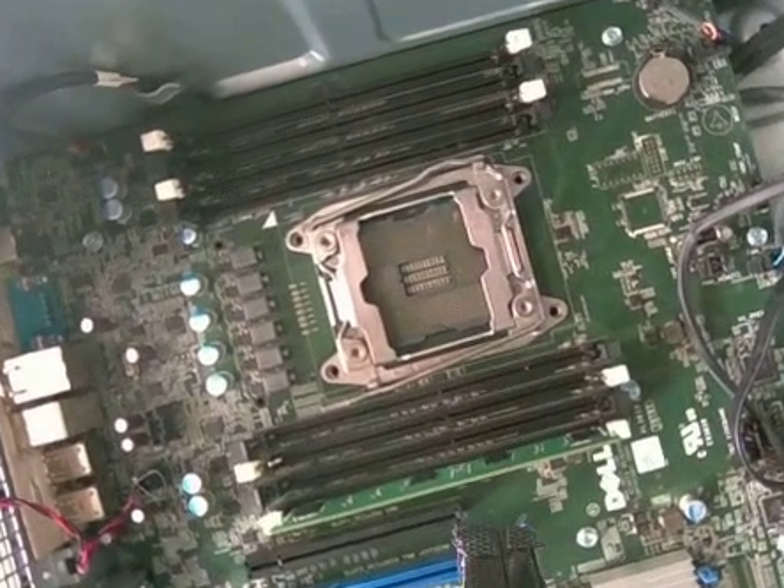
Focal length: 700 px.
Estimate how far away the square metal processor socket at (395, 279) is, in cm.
28.5
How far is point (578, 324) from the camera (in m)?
0.29
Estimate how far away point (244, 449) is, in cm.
26.9
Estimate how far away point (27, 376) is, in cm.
25.9
